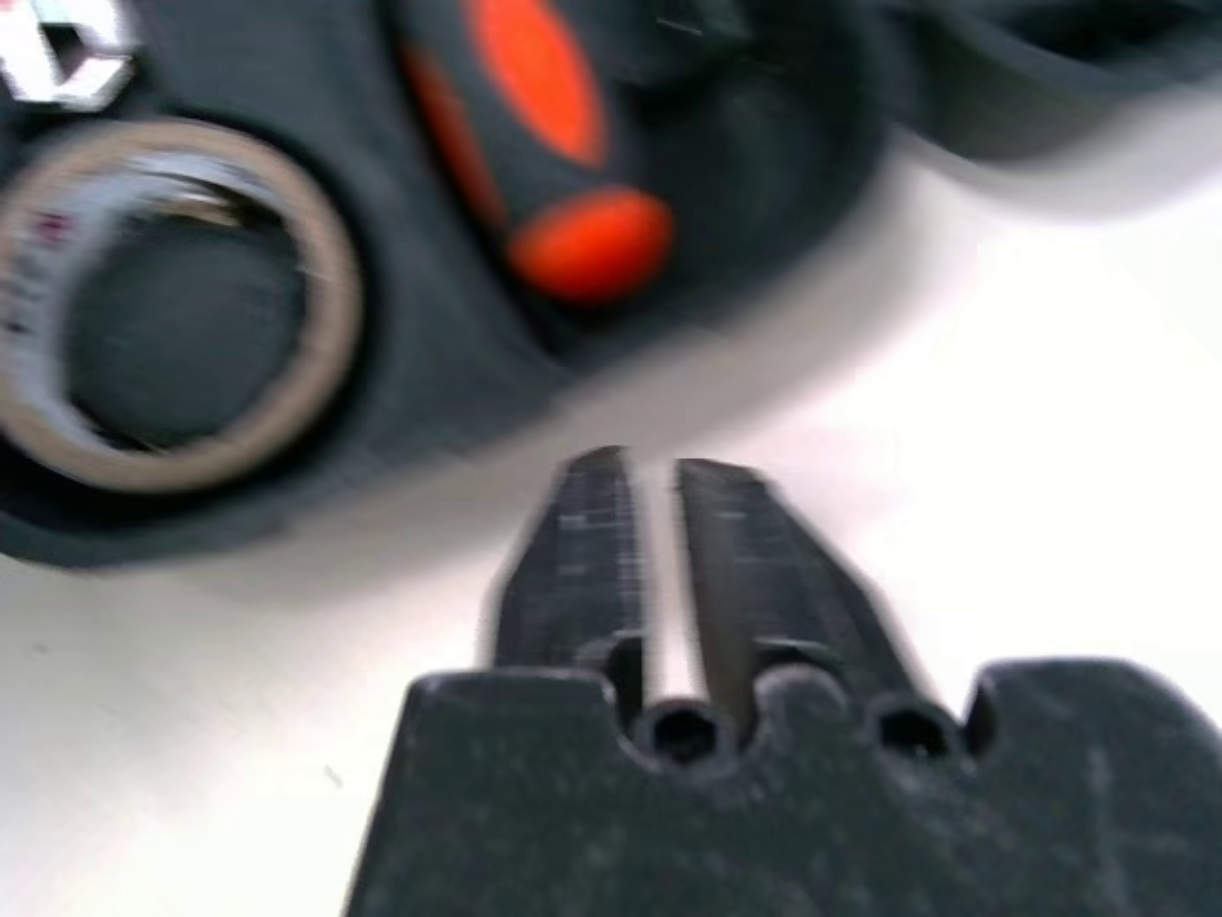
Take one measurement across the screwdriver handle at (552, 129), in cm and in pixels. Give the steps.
Real size ≈ 2.6 cm
Edges: (454, 178), (615, 98)
Apparent size = √((615 - 454)² + (178 - 98)²) = 180 px
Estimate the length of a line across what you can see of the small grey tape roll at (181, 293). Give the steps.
Real size ≈ 5.2 cm
Edges: (181, 121), (181, 490)
Apparent size = 490 - 121 = 369 px
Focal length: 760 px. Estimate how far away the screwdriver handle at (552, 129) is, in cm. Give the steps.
Distance = focal length × real size / apparent size = 760 × 2.6 / 180 = 11.0 cm
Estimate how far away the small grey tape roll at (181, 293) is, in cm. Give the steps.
Distance = focal length × real size / apparent size = 760 × 5.2 / 369 = 10.7 cm
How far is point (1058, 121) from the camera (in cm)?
11.8
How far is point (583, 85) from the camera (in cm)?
11.0
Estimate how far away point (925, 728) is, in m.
0.06
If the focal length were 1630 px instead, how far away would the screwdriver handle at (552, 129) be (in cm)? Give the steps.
Distance = focal length × real size / apparent size = 1630 × 2.6 / 180 = 23.5 cm
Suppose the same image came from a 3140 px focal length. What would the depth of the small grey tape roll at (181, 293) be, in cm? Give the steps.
Distance = focal length × real size / apparent size = 3140 × 5.2 / 369 = 44.2 cm
